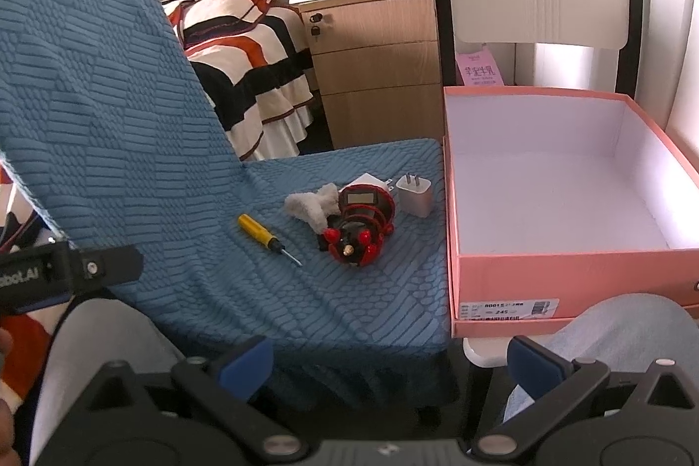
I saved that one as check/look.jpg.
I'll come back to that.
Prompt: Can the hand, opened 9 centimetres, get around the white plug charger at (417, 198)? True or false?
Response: true

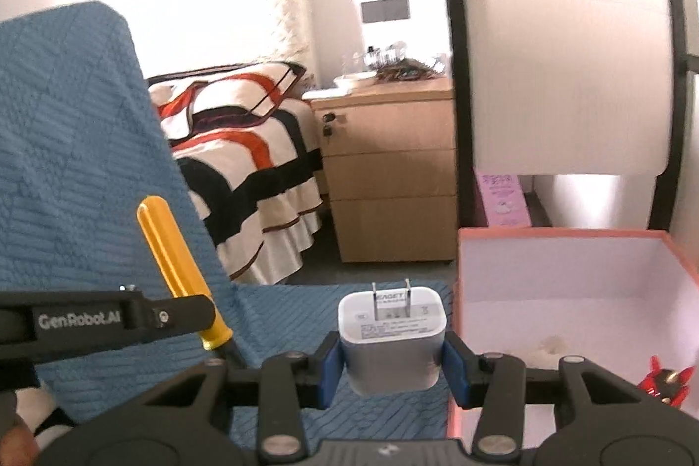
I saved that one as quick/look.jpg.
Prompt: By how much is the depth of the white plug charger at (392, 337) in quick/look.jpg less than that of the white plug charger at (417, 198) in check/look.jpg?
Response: 33.3 centimetres

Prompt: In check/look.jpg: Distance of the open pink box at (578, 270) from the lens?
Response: 26.3 centimetres

